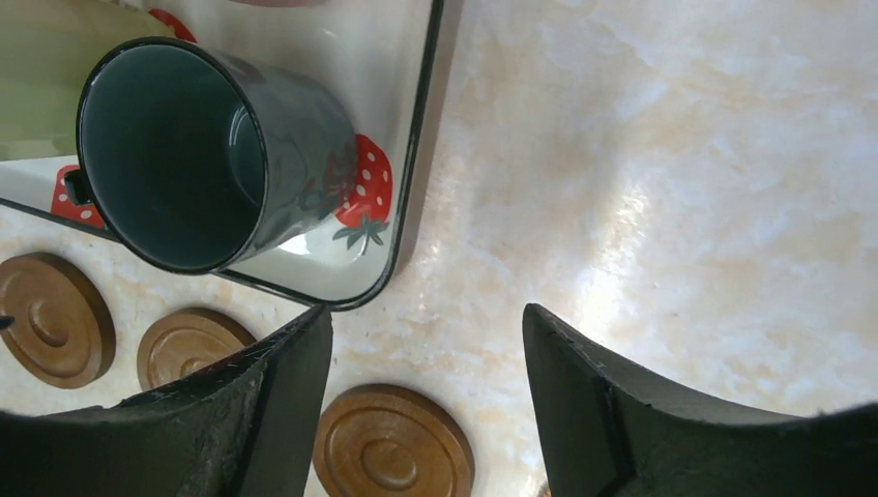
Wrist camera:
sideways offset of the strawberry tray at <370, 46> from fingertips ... left: 31 millimeters
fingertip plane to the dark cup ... 120 millimeters
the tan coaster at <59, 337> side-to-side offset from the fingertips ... left: 291 millimeters
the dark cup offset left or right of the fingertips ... left: 115 millimeters
